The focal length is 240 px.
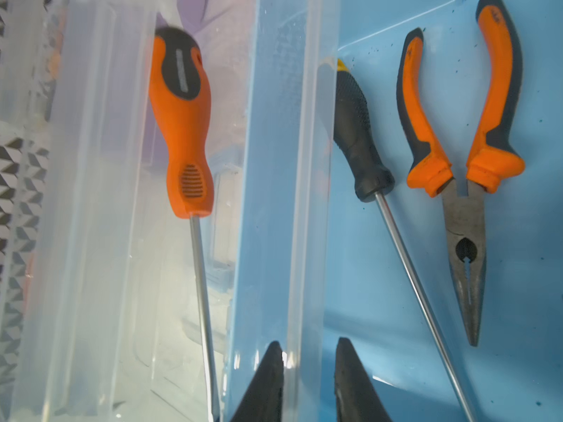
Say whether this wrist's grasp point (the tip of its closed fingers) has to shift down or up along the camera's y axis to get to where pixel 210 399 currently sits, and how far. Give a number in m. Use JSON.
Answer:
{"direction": "down", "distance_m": 0.024}

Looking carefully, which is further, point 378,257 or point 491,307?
point 378,257

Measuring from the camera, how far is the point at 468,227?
0.115 meters

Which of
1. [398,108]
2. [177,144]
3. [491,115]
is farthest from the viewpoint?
[398,108]

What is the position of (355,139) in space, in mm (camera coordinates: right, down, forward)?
(47, -42, 149)

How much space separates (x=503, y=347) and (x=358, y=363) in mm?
92

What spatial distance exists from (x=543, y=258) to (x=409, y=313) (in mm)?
66

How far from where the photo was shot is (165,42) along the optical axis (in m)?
0.095

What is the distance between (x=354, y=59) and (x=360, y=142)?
2.75 inches

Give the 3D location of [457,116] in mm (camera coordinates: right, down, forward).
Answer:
(101, -50, 135)

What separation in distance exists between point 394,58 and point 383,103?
0.096ft

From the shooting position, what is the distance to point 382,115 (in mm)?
159

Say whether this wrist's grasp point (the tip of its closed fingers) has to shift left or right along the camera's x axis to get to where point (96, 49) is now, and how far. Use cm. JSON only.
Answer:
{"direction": "left", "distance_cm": 8.3}

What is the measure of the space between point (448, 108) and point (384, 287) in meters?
0.106

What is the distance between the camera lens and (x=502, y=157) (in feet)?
0.345

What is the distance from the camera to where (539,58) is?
11.8cm

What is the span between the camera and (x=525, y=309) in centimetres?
11.0

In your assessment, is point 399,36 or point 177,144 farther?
point 399,36

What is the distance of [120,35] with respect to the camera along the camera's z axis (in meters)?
0.101

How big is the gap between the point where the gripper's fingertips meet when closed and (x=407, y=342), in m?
0.081

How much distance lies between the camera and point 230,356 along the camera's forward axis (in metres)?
0.106

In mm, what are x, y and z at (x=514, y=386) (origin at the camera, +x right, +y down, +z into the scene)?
(111, 78, 109)

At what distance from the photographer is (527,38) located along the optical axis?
0.122m

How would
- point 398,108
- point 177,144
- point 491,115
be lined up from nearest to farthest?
point 177,144, point 491,115, point 398,108

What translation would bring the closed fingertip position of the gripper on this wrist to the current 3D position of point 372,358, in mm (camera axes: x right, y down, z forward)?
(50, 33, 51)

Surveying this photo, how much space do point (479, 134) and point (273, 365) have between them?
0.132 meters
